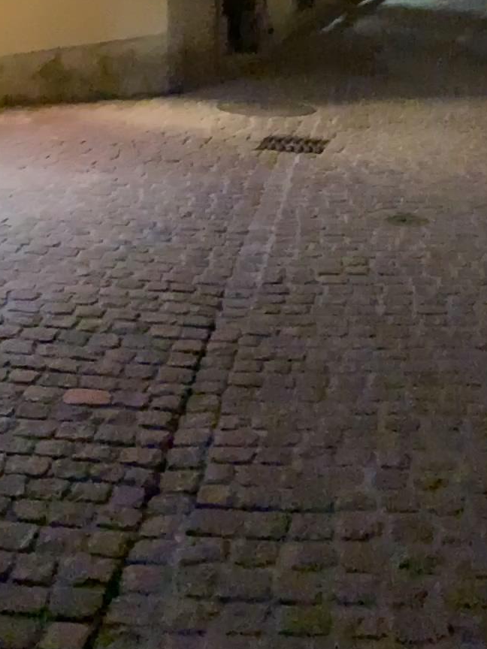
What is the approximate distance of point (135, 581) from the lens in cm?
245

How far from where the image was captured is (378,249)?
4.68 m

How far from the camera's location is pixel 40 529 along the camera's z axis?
2612 millimetres

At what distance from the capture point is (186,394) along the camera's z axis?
332cm

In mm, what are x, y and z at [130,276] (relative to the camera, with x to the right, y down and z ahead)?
(-399, -169, 4232)

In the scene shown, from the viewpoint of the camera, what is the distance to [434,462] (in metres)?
2.92

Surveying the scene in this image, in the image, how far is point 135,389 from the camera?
3.34 meters

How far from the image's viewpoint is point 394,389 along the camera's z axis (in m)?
3.35

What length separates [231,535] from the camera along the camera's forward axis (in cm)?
261

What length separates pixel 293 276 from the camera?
4329mm
